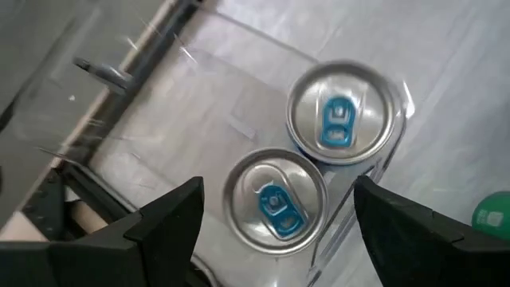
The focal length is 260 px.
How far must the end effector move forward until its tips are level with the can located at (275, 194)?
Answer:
0.8 in
